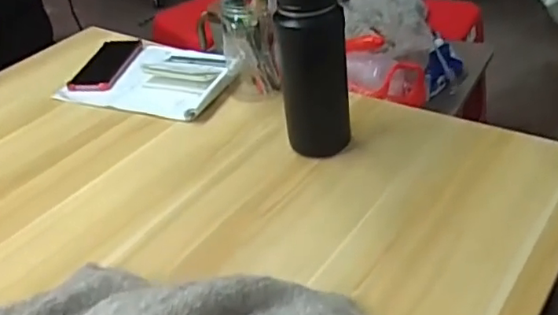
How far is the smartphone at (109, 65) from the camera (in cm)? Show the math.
Opposite edges: (67, 88), (141, 41)
Actual size parallel to the image plane ~ 15.6 cm
Size in the image = sqrt((141 - 67)**2 + (88 - 41)**2) = 88 px
Focal length ~ 580 px
Distance = focal length * actual size / size in the image = 580 * 15.6 / 88 = 102.8 cm
